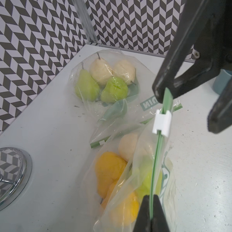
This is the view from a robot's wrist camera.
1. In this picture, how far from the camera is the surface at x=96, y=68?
Approximately 389 millimetres.
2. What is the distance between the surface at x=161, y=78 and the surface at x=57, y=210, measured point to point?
Around 342 millimetres, point to point.
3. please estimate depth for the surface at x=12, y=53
Its depth is about 443 millimetres.
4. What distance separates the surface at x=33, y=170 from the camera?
Around 367 millimetres.
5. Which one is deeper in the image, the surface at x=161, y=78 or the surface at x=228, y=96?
The surface at x=161, y=78, it's more distant.
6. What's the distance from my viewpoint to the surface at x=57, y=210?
Maybe 302 millimetres.
